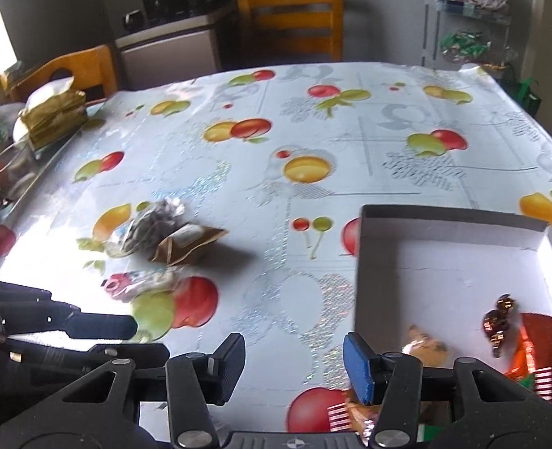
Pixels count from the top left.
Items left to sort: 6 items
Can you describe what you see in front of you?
I see a table covered with a pale, fruit-patterned cloth, with a few small wrapped items or wrappers lying on the left. On the right is an open white box with several wrapped items or wrappers inside, and wooden chairs stand in the background.
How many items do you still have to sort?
6 items
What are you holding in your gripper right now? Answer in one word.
Nothing
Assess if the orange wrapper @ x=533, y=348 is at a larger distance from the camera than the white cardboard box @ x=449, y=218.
no
